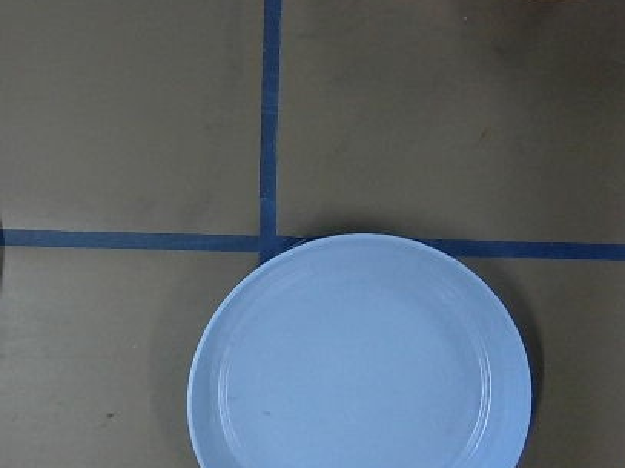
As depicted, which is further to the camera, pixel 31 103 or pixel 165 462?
pixel 165 462

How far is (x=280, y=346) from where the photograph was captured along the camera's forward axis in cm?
43.1

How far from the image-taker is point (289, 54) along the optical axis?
419mm

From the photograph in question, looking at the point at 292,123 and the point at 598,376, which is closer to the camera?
the point at 292,123

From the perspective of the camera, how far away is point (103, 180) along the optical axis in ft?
1.372

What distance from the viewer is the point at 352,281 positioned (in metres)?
0.428

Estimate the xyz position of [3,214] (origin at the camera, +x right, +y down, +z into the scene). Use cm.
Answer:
(-18.5, -1.2, 41.5)

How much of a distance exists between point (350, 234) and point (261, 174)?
6.4 centimetres

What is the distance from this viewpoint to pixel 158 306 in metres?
0.428

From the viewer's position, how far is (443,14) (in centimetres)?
42.3

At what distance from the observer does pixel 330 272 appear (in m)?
0.424

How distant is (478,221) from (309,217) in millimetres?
100

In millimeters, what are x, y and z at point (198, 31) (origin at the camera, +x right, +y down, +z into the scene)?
(-66, -117, 414)

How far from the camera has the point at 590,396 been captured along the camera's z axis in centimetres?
45.2

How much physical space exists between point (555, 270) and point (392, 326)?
0.103m

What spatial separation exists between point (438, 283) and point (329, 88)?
0.428ft

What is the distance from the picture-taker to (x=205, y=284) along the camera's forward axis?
429 mm

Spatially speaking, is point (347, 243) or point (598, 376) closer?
point (347, 243)

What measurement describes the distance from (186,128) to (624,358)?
0.300 metres

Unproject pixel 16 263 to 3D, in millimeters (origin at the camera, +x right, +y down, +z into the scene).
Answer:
(-179, 17, 419)

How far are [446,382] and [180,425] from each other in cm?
16.6
